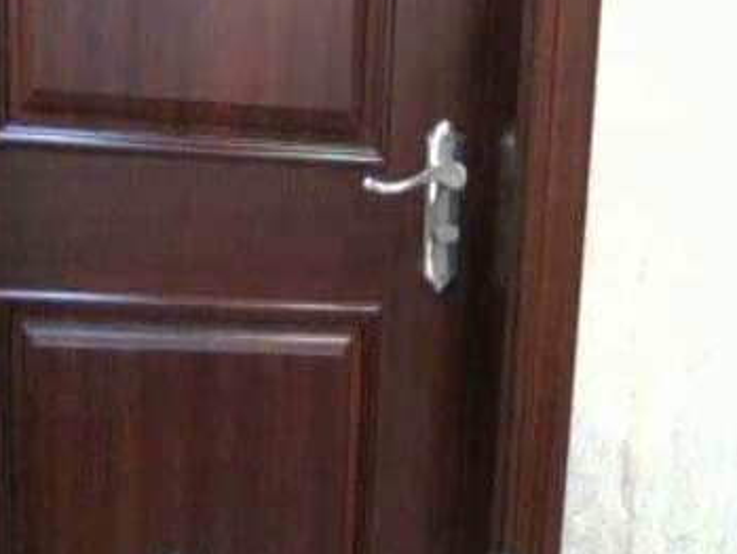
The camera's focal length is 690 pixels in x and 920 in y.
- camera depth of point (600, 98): 75 centimeters
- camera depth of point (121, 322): 76 centimeters
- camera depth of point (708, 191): 78 centimeters
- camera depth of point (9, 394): 73 centimeters
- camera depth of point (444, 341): 83 centimeters
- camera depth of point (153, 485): 77 centimeters
